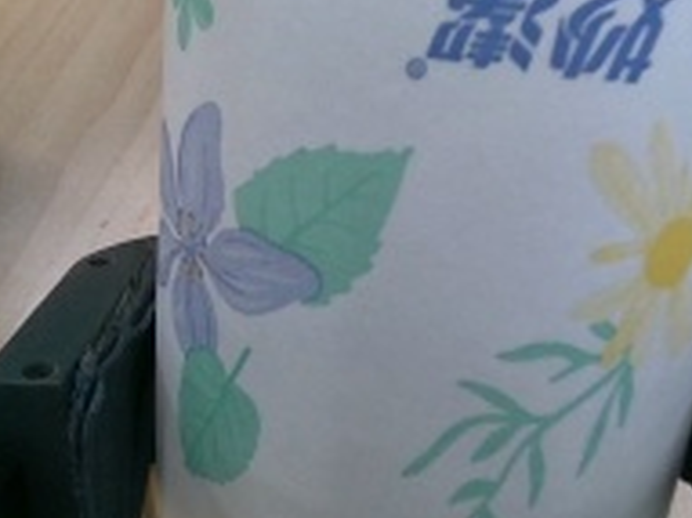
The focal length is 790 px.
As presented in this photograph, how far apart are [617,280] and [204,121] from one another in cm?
3.7

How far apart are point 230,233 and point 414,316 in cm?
1.7

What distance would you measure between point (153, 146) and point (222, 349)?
0.181 meters

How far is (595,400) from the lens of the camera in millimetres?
68

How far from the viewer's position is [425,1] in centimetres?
5.6

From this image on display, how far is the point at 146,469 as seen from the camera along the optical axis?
0.088 meters

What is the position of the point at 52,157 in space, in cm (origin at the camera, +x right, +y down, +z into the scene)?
(-8.6, -3.0, 23.0)

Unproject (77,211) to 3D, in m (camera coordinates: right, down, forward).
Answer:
(-0.076, -0.013, 0.221)

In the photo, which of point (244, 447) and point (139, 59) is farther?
point (139, 59)

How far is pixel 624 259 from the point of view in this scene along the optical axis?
6.4 centimetres

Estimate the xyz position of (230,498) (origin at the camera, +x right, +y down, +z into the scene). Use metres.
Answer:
(-0.011, 0.023, 0.075)

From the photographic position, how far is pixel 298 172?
0.063 m

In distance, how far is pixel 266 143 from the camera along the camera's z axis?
0.064 metres

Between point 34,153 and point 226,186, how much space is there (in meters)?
0.184

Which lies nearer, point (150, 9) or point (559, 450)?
point (559, 450)

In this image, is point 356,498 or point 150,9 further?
point 150,9

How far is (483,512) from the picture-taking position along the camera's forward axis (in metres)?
0.069

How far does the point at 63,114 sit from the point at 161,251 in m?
0.181

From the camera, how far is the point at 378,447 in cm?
6.7

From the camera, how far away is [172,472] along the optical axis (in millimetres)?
82

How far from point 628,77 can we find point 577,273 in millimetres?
15
